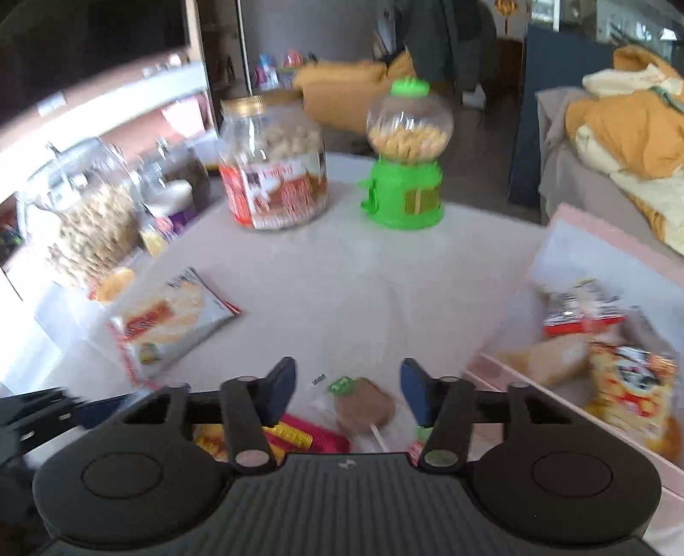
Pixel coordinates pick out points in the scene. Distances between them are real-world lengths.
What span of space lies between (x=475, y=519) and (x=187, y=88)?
7.589 feet

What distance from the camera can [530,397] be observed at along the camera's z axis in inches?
2.94

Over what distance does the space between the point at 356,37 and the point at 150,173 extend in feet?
13.241

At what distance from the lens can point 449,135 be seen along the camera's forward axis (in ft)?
0.907

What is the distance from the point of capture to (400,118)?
0.264 metres

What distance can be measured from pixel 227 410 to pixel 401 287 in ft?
0.663

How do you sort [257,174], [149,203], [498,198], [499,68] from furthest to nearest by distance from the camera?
[498,198], [499,68], [149,203], [257,174]

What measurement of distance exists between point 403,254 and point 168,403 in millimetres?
245

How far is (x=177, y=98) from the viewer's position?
1.625 metres

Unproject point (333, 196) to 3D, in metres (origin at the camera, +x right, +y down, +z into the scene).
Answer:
(-0.010, -0.099, 0.381)

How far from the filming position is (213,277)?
0.282 metres

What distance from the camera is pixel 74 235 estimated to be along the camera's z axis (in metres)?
0.454

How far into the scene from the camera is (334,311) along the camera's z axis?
0.243 metres

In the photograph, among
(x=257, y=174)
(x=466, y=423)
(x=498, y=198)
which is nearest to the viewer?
(x=466, y=423)

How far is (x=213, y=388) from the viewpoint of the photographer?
196mm

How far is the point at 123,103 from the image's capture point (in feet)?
4.315

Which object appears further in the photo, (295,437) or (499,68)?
(499,68)

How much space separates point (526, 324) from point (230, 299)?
24.1 cm

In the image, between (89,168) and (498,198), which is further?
(498,198)

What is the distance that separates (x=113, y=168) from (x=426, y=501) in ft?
2.271

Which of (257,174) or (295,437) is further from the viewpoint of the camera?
(257,174)

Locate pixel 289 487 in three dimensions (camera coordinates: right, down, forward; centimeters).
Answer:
(-0.9, 3.6, 4.7)

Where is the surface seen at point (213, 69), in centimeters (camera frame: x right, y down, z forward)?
(-94.2, -153.0, 184.6)
